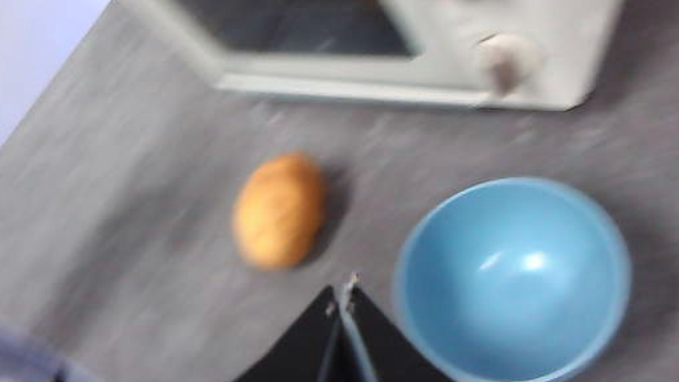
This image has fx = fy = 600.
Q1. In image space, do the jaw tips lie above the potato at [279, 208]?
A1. no

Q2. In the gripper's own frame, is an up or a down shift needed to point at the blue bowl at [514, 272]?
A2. down

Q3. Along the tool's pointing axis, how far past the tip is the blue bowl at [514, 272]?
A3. 21.3 cm

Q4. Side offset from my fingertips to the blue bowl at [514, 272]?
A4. right: 10.8 cm

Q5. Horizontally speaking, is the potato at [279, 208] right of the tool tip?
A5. no

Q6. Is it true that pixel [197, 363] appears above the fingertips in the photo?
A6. no

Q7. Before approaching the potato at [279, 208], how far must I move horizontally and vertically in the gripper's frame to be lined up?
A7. left: 4.5 cm; down: 10.2 cm

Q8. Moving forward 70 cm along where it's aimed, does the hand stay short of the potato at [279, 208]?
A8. no

